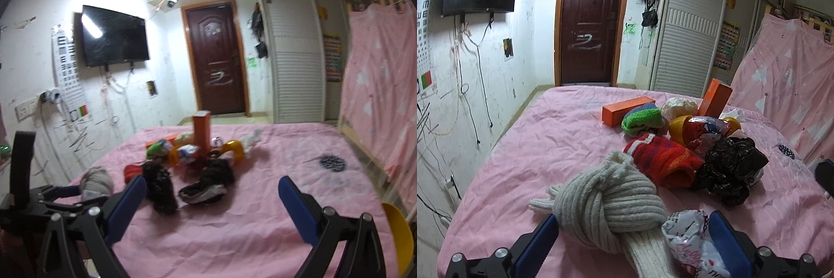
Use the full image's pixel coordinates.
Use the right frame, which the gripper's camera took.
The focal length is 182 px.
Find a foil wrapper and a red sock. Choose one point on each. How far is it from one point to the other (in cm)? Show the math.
Foil wrapper: pixel (708, 131), depth ≈ 21.1 cm
Red sock: pixel (664, 161), depth ≈ 15.7 cm
Gap across the image ≈ 7.7 cm
Depth gap = 21.1 − 15.7 = 5.4 cm
Straight-line distance = √(gap across the image² + depth gap²) = √(7.7² + 5.4²) = 9.4 cm
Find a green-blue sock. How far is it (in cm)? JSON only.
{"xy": [643, 119], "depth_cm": 21.9}
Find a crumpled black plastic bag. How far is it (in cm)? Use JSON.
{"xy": [731, 166], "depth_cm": 14.5}
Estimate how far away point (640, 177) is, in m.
0.112
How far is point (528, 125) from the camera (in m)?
0.234
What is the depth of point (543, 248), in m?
0.086
